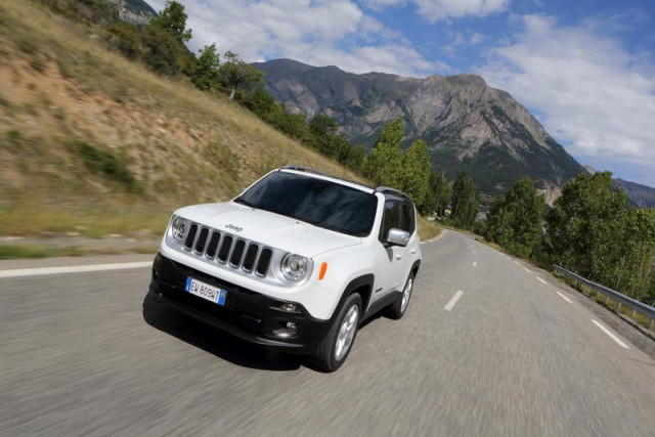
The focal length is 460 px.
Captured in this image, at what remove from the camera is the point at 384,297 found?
17.6 feet

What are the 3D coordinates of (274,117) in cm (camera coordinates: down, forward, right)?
(-1323, 6019, -688)

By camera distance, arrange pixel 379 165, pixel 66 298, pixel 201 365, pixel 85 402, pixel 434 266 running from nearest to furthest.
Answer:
1. pixel 85 402
2. pixel 201 365
3. pixel 66 298
4. pixel 434 266
5. pixel 379 165

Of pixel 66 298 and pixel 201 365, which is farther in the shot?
pixel 66 298

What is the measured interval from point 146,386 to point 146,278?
272cm

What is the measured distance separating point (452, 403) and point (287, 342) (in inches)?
63.1

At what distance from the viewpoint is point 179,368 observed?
3547 mm

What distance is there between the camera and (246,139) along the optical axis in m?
19.7

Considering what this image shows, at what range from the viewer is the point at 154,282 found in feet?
13.3

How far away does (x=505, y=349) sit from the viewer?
6184mm

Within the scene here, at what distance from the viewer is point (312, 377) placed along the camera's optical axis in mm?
4012

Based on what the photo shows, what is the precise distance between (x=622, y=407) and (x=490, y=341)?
6.10 feet

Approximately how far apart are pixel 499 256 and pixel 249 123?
1994cm

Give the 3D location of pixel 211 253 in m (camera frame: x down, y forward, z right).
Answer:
(0.29, 3.81, -0.96)

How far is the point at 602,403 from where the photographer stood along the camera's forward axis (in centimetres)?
481

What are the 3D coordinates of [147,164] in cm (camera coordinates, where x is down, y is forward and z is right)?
(-139, 1182, -460)

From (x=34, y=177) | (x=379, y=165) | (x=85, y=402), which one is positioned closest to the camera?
(x=85, y=402)

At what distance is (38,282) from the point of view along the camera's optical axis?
4.61 meters

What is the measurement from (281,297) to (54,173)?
7.44m

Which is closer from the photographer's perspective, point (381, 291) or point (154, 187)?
point (381, 291)

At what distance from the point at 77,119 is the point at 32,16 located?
5.60 metres

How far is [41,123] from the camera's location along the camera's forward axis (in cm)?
949

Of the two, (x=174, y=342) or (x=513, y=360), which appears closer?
(x=174, y=342)
